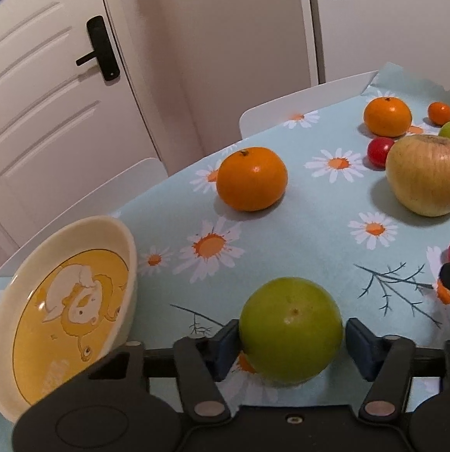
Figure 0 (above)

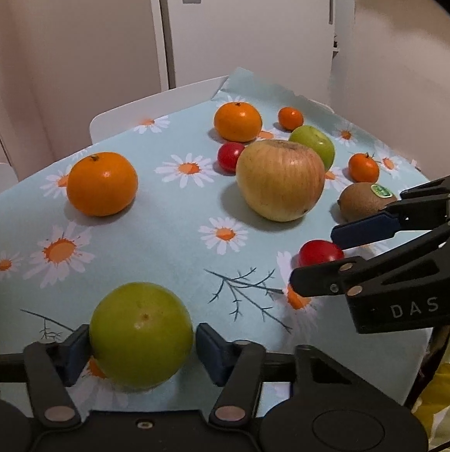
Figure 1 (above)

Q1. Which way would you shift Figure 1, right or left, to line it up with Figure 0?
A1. right

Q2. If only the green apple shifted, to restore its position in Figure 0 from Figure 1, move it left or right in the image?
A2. right

